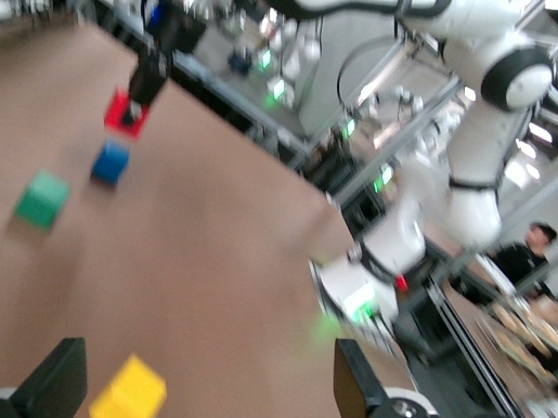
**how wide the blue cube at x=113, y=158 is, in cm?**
4.8 centimetres

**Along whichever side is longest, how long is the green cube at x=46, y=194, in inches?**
2.8 inches

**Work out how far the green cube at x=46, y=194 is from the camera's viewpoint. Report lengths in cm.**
56.5 centimetres

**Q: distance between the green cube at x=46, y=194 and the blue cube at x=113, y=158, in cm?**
18.8 centimetres

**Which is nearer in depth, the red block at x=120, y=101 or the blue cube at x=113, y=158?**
the red block

